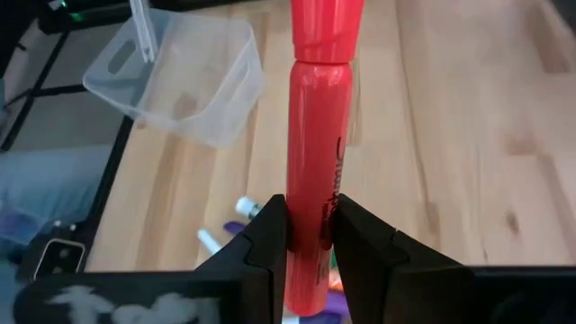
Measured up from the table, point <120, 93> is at 1.3 inches.
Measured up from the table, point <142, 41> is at 0.9 inches.
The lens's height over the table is 11.7 inches.
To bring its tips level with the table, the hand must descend 7.5 inches.
